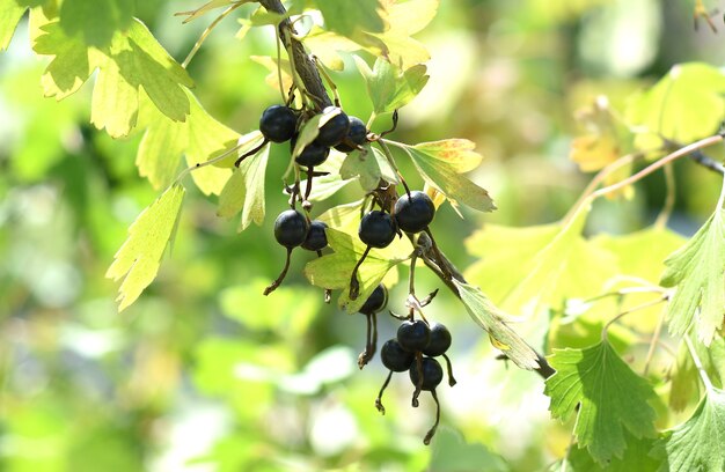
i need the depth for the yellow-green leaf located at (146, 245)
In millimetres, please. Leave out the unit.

375

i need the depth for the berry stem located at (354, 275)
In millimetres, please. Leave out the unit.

360

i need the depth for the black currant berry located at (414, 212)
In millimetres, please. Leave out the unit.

350

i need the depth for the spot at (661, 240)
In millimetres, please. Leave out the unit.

486

